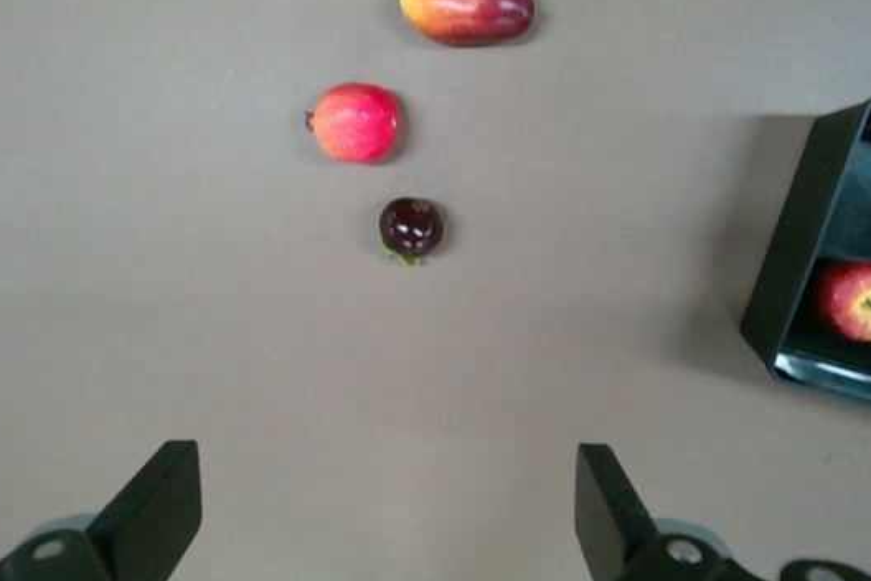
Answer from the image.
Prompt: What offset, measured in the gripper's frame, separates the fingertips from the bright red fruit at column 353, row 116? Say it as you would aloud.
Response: six centimetres left; thirteen centimetres up; forty-two centimetres forward

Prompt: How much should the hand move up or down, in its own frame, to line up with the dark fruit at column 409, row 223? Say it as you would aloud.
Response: three centimetres up

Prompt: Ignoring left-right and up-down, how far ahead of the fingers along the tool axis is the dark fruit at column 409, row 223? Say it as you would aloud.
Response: forty-three centimetres

